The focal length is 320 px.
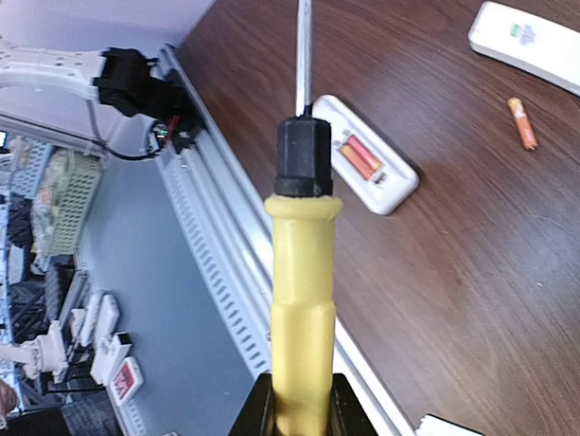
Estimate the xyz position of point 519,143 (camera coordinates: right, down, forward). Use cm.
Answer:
(18.4, -6.0, 20.7)

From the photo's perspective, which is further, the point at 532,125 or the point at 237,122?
the point at 237,122

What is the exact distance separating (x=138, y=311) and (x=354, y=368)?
0.385 metres

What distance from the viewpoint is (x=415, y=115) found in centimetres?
26.5

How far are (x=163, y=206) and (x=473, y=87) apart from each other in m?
0.443

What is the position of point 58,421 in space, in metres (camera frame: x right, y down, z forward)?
(-0.618, 0.536, 0.577)

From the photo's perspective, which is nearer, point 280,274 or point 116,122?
point 280,274

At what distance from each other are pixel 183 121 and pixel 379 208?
0.345 meters

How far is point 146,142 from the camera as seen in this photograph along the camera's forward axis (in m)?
0.543

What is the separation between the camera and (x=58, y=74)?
33.2 centimetres

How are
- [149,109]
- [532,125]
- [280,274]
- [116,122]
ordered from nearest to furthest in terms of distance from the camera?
[280,274], [532,125], [149,109], [116,122]

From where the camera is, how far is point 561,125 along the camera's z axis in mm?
185

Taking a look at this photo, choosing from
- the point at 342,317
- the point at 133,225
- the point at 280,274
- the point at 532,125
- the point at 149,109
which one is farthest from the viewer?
the point at 133,225

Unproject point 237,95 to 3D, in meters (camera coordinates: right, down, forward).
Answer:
(-0.071, -0.166, 0.412)

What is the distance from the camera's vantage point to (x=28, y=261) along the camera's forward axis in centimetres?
213.9

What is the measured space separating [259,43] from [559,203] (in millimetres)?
407

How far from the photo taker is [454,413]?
206mm

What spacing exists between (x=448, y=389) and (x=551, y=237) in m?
0.145

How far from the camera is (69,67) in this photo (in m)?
0.335

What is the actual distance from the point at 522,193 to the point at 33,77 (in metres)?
0.579

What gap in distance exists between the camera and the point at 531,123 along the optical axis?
202 mm

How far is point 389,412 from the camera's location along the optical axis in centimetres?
23.8

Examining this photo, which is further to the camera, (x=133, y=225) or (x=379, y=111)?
(x=133, y=225)
